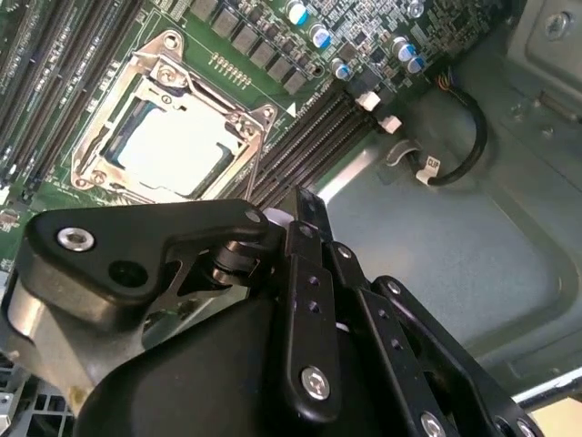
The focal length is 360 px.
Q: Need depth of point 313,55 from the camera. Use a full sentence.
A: The z-distance from the camera to point 313,55 is 17 cm.
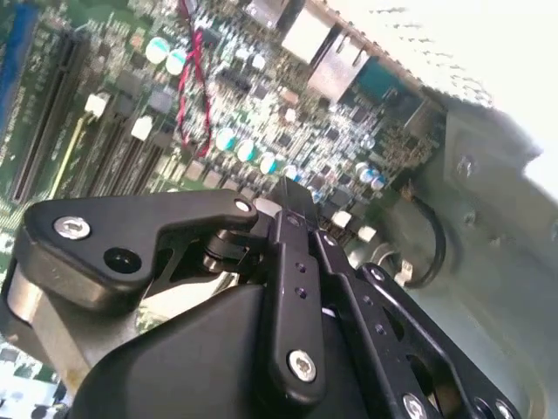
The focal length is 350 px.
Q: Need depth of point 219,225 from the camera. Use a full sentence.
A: The z-distance from the camera to point 219,225 is 10 cm.
